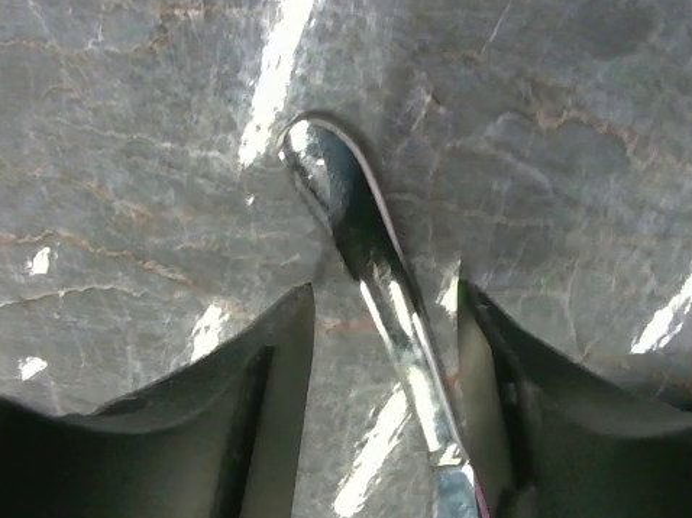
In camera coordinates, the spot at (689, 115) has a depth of 11.6 centimetres.
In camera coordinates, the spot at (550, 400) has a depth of 7.8 centimetres.
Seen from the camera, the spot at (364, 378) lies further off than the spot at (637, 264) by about 3.6 centimetres.
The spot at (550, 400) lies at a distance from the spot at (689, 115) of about 7.8 centimetres.
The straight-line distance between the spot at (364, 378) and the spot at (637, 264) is 8.4 centimetres.
